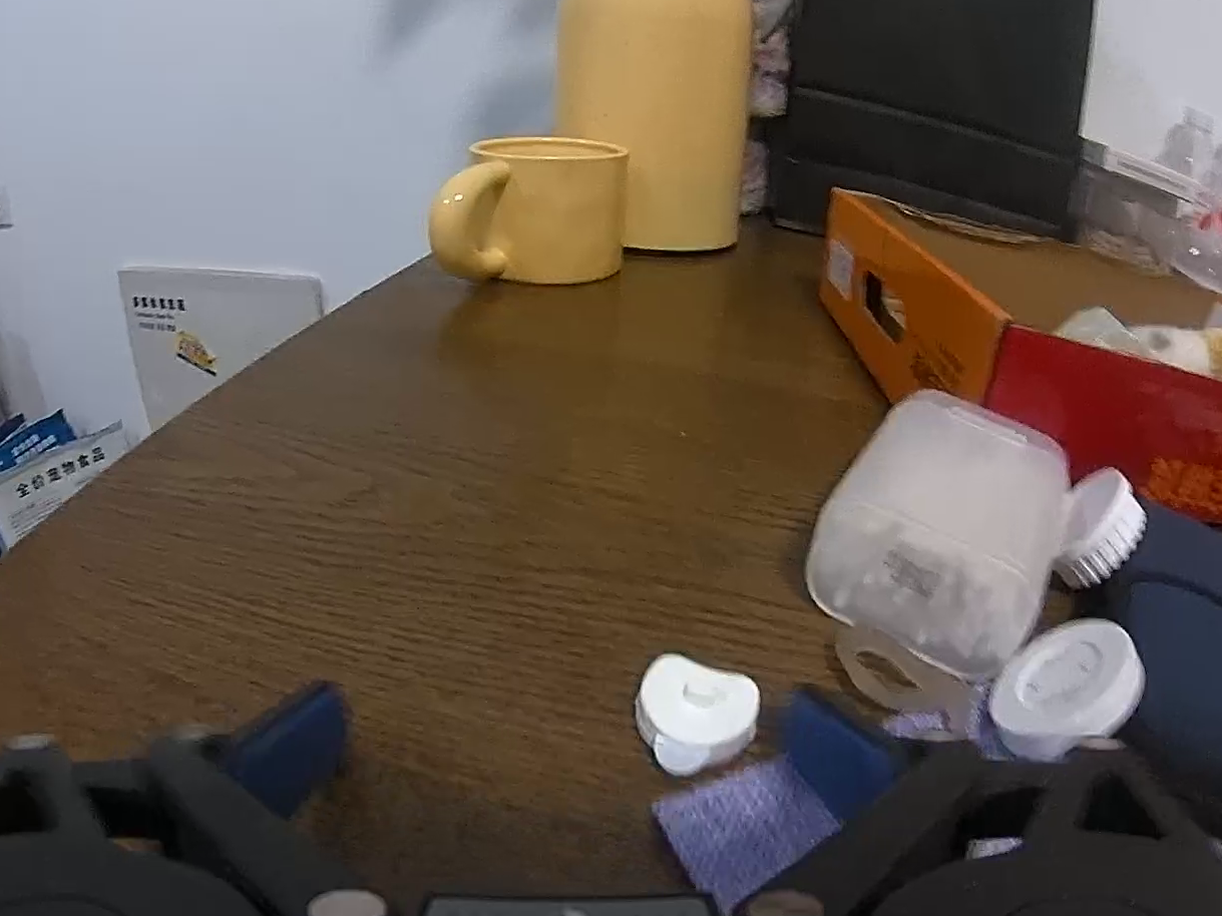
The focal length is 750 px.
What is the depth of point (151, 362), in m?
1.071
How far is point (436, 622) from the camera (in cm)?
19.0
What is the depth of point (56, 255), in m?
1.025
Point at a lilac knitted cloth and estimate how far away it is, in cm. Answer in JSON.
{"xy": [744, 824], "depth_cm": 13.8}
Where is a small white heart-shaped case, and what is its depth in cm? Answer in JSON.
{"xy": [697, 702], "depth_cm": 15.5}
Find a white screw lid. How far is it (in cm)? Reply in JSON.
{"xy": [1067, 690], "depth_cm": 14.1}
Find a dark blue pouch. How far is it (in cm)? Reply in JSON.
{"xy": [1198, 683], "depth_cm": 12.8}
